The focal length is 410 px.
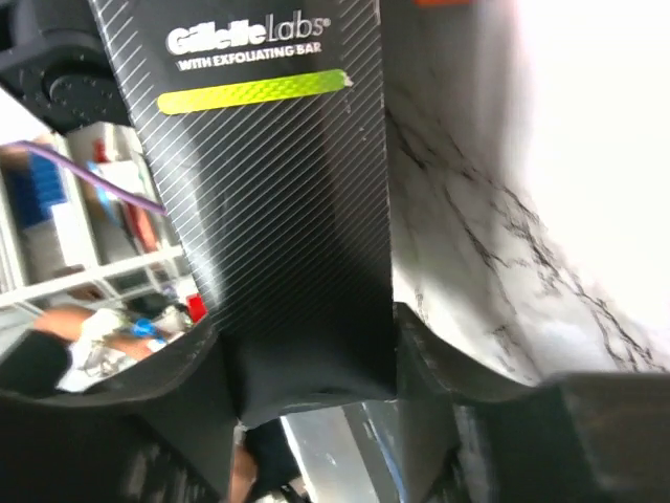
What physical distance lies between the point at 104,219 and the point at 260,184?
2.470m

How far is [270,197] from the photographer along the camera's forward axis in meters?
0.096

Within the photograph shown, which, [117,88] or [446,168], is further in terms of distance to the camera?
[117,88]

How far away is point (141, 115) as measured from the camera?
0.284ft

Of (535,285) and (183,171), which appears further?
(535,285)

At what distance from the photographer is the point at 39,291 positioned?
1.938 metres

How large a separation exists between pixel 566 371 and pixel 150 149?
122 mm

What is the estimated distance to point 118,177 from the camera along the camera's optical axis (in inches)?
81.68

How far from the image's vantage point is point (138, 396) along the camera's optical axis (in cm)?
6.9

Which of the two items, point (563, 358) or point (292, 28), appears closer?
point (292, 28)

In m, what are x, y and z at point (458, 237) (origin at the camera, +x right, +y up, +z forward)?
(0.041, 0.006, 0.140)

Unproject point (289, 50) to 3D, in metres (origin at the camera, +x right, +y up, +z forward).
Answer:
(-0.010, 0.041, 0.083)

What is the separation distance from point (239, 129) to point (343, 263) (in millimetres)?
41

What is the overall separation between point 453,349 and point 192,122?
0.077 metres

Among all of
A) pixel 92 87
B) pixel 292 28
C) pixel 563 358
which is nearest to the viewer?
pixel 292 28

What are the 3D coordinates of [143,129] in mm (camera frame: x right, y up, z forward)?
(-42, 27, 88)

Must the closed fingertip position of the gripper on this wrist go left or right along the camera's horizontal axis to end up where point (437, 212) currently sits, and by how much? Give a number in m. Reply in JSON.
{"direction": "right", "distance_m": 0.041}

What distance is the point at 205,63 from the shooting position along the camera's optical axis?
0.083 metres

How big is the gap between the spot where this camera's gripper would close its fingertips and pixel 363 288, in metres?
0.042

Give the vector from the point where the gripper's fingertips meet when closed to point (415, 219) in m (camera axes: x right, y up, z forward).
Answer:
(0.036, 0.033, 0.011)

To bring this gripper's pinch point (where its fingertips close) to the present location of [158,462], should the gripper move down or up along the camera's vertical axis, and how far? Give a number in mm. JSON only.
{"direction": "down", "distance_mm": 17}

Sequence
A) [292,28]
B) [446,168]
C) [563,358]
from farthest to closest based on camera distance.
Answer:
[446,168], [563,358], [292,28]

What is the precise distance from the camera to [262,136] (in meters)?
0.090

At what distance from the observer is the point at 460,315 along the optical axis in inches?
6.00

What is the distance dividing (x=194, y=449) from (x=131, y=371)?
2.2cm

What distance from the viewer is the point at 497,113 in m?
0.109
